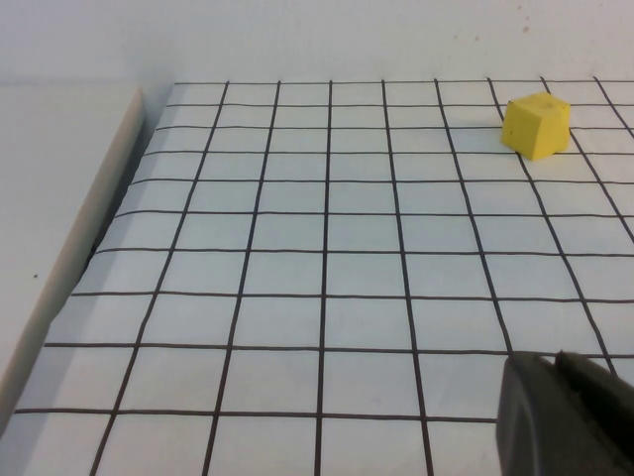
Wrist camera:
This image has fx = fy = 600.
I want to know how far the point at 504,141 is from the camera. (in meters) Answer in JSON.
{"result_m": 0.546}

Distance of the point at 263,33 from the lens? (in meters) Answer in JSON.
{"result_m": 0.606}

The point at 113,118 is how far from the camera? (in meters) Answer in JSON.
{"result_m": 0.579}

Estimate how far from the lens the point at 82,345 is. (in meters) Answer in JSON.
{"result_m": 0.371}

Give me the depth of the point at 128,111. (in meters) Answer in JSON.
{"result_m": 0.596}

